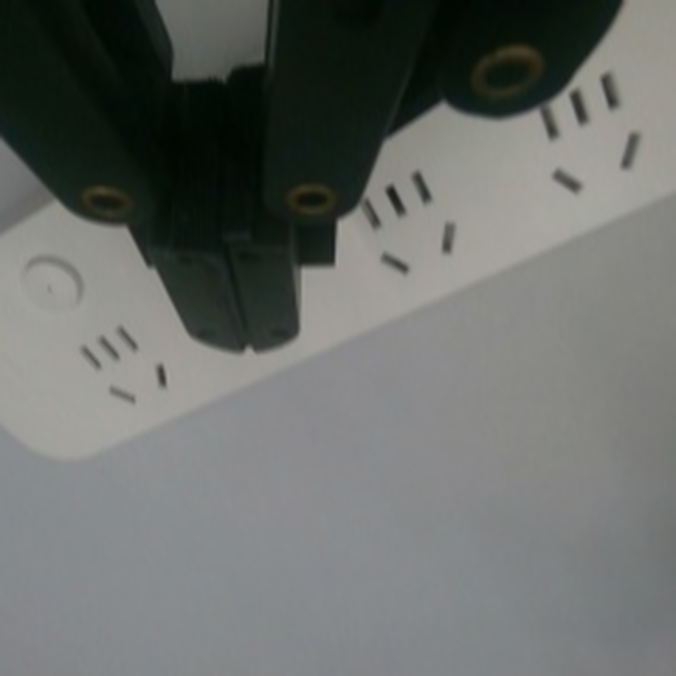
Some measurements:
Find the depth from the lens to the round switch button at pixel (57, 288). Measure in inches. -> I'd say 6.0 inches.
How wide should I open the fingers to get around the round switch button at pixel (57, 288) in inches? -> I'd put it at 0.6 inches.
